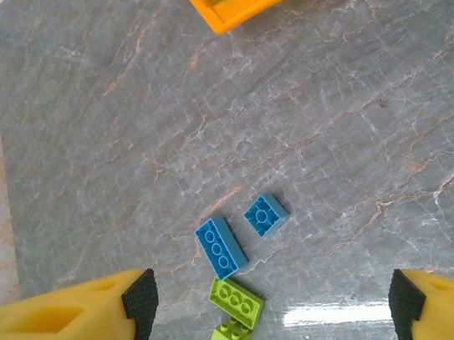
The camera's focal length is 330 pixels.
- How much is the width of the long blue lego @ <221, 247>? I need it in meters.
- 0.040 m or so.
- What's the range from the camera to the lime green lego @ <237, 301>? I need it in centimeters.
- The camera is 36.5 cm from the lime green lego @ <237, 301>.
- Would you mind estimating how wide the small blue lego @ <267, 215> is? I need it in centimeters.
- The small blue lego @ <267, 215>: about 3.8 cm.
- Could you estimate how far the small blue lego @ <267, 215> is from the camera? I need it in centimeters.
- The camera is 32.8 cm from the small blue lego @ <267, 215>.
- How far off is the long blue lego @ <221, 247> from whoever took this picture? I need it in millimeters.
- About 358 mm.
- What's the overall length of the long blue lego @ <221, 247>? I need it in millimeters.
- Around 65 mm long.
